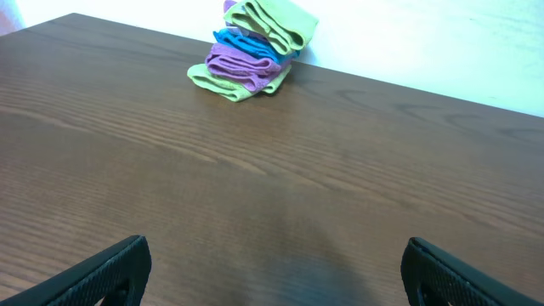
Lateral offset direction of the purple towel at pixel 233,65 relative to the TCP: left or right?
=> Left.
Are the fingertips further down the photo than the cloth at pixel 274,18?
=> Yep.
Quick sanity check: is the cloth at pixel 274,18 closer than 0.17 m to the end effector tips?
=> Nope.
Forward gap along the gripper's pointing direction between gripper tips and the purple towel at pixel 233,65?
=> About 0.380 m.
